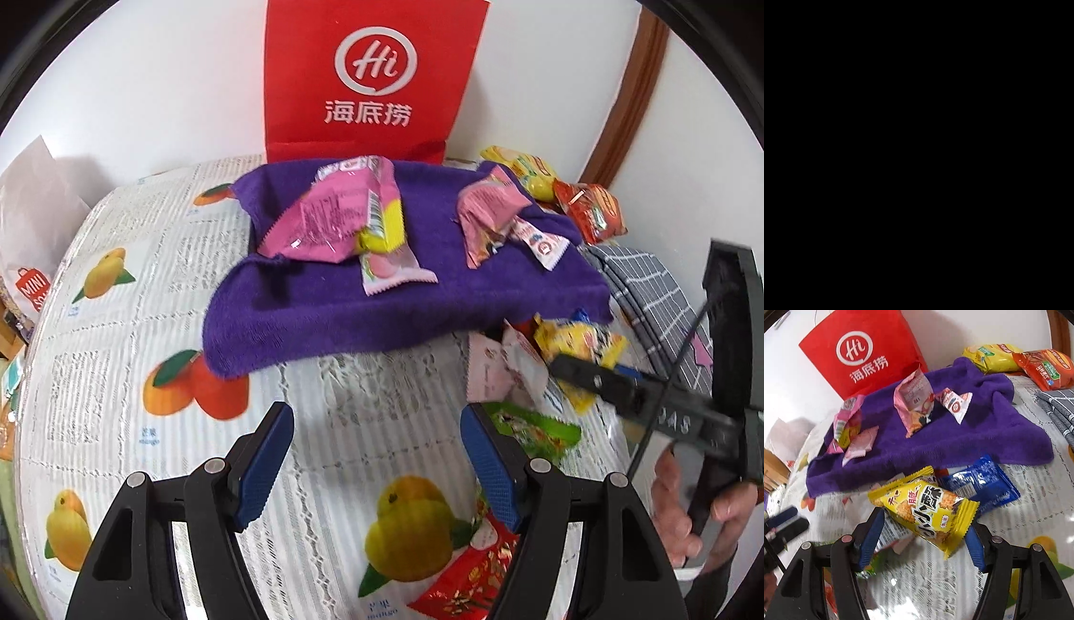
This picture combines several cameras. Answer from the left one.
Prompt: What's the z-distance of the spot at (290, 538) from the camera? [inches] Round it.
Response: around 5 inches

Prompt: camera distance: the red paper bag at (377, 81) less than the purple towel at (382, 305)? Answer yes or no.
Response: no

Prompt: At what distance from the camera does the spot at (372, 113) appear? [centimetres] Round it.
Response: around 26 centimetres

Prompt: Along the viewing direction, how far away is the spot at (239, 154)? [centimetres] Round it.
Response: around 34 centimetres

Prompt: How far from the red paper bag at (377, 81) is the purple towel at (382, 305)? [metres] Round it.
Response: around 0.25 metres

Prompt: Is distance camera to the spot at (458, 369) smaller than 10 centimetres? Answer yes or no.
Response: no

